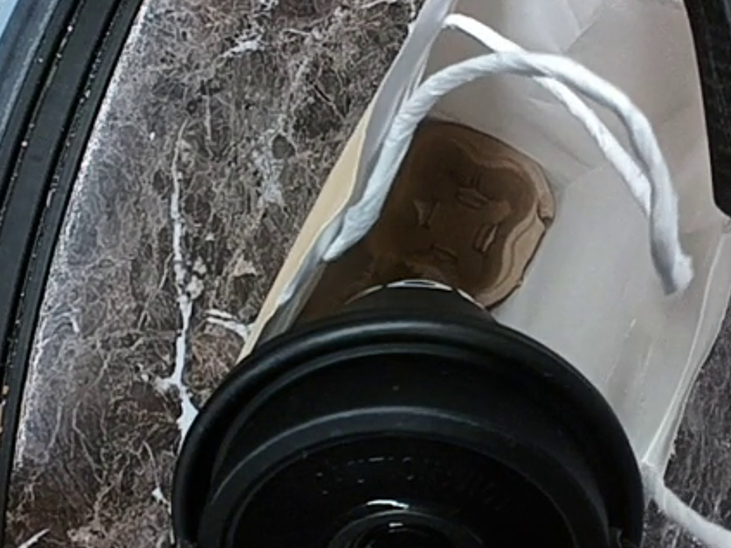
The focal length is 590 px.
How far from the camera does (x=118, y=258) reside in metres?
0.358

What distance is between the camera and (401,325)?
0.091 m

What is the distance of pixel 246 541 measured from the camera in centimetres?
8.7

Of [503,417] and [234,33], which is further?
[234,33]

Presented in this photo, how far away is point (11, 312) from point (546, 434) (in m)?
0.359

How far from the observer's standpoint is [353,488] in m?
0.083

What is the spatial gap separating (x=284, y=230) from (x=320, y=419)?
12.44 inches

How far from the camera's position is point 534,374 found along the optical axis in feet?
0.293

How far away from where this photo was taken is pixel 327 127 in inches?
15.79

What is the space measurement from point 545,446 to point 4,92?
0.398 m

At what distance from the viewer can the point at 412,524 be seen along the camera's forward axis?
82 millimetres

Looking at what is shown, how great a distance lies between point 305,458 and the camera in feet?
0.273

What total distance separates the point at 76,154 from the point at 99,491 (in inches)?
8.65

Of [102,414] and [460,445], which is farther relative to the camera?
[102,414]

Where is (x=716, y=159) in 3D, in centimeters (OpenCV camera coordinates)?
(5.7, -1.9, 8.3)

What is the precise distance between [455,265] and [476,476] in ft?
0.922

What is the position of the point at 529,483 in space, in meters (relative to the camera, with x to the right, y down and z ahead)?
(0.024, 0.030, 0.080)

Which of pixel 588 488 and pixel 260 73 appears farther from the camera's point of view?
pixel 260 73

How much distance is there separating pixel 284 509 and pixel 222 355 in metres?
0.301

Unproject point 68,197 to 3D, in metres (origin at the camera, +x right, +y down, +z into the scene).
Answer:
(-0.193, -0.049, 0.349)

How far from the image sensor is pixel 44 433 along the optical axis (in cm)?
33.8
